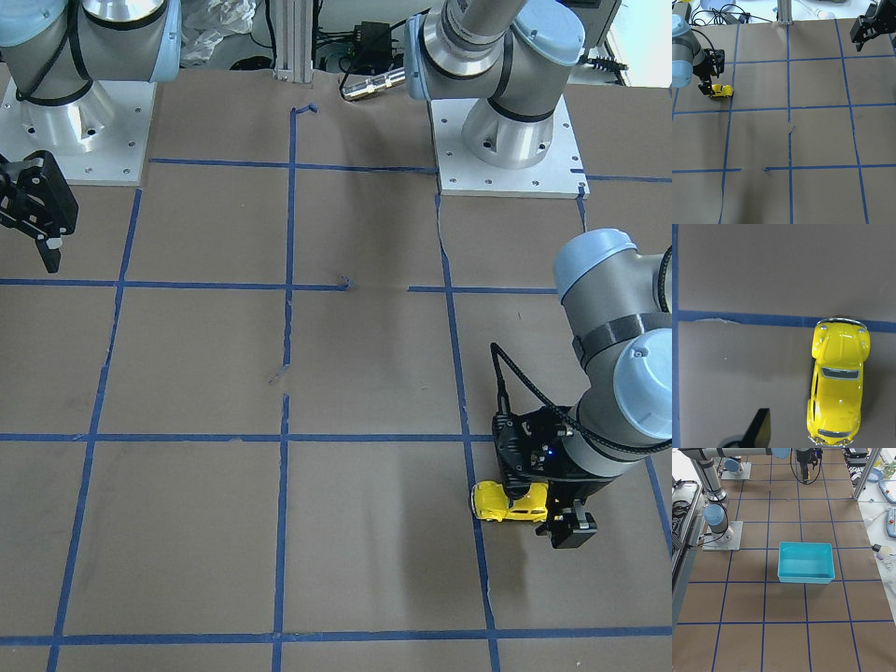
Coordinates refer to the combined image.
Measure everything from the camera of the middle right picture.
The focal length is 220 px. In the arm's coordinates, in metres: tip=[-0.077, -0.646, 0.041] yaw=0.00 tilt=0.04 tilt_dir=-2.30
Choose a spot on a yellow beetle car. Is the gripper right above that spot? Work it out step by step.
Yellow beetle car: pixel (837, 383)
Going straight down, the gripper lands at: (831, 408)
Gap right in the picture ≈ 0.005 m
Gap up in the picture ≈ 0.020 m
Picture right, in the arm's axes = (cos(yaw), sin(yaw)) = (cos(0.00), sin(0.00)) = (1.000, 0.000)
Picture up, in the arm's axes = (-sin(yaw), cos(yaw)) = (0.000, 1.000)
Move = gap right × picture right + gap up × picture up = 0.005 × (1.000, 0.000) + 0.020 × (0.000, 1.000) = (0.005, 0.020) m
Goal = tip + move = (-0.077, -0.646) + (0.005, 0.020) = (-0.072, -0.626) m
Length of the move = √(0.005² + 0.020²) = 0.021 m
Lined up (within 0.02 m)? 0.021 ≥ 0.02, so no
